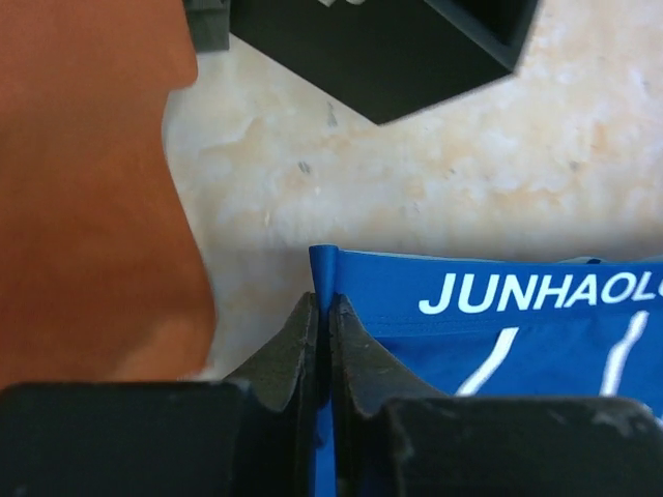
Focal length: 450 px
Question: How much depth separates the JUNHAOLONG lettering at pixel [582, 290] from the surface at [653, 208]? Use centimeters.
Answer: 7.8

Question: How distant is the JUNHAOLONG lettering at pixel [582, 290] from the surface at [30, 313]? Use centimeters.
Answer: 22.1

Question: The surface at [30, 313] is how far from the camera? Use centimeters.
Answer: 11.7

Question: Is the surface at [148, 371] set back farther from the camera than the surface at [654, 272]? Yes or no?
Answer: no

Question: Estimate how far from the lens the surface at [567, 259] is. Use centimeters.
Answer: 25.6

